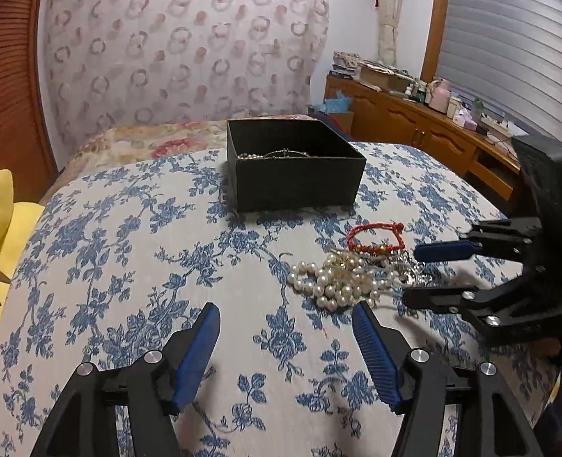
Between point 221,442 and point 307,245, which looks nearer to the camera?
point 221,442

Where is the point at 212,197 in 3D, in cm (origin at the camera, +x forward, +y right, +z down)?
(26.2, -7.4, -3.3)

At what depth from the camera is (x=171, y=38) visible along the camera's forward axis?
1356 mm

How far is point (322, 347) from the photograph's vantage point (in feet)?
0.48

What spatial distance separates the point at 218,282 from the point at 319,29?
234.0cm

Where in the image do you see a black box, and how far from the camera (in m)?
(294, 166), 0.222 m

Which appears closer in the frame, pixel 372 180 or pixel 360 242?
pixel 360 242

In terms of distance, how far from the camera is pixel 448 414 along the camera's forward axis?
103 millimetres

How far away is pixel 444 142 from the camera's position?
1.18 metres

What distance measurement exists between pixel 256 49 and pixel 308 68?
1.644 feet

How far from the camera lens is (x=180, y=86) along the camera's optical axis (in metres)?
1.63

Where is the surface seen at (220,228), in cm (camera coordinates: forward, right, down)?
(22.4, -5.5, 0.0)

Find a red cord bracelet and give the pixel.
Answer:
[376, 236]

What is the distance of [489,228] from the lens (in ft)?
0.56

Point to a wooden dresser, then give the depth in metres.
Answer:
[423, 123], 1.285 metres

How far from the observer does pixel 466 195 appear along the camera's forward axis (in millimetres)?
342

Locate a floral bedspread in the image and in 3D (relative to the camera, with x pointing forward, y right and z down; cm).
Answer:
(152, 141), at (108.3, -63.4, -43.4)

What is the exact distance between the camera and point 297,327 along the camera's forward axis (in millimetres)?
156

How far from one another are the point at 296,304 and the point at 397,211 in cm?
18.0

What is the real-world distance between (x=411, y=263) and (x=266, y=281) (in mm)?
133

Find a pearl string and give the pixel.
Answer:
(331, 281)

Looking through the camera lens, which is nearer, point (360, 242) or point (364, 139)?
point (360, 242)
